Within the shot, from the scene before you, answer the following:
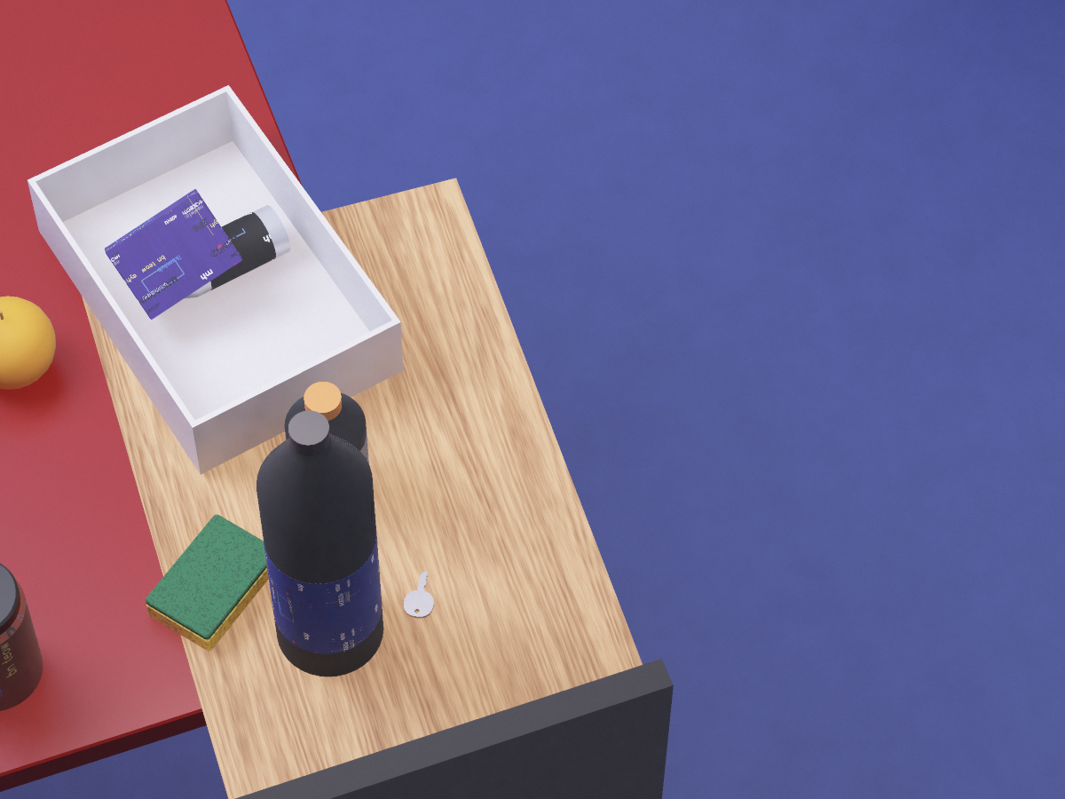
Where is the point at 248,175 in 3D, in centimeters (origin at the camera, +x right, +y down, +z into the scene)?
(-25.7, -20.2, 269.0)

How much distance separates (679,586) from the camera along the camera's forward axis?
3442 millimetres

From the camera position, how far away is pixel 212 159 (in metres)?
2.70

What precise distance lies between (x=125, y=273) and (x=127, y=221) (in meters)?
0.13

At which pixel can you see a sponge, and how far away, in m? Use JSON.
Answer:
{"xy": [210, 583], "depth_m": 2.436}

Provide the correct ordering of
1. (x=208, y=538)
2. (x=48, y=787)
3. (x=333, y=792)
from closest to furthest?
(x=333, y=792) → (x=208, y=538) → (x=48, y=787)

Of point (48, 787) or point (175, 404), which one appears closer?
point (175, 404)

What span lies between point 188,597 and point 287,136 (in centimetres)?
145.1

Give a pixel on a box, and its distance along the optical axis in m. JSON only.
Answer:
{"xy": [173, 254], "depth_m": 2.547}

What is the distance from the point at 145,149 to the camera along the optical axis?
104.25 inches

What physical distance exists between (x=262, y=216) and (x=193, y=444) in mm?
236

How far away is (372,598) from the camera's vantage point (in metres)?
2.36

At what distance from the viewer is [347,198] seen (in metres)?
3.74

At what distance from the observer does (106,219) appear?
2.66m

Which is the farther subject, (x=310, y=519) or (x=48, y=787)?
(x=48, y=787)

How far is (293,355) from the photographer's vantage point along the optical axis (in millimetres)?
2585

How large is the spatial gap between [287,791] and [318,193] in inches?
78.56

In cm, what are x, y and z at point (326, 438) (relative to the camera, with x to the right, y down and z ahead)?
(-15.1, 2.8, 218.0)

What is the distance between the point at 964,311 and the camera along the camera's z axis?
3.65 meters
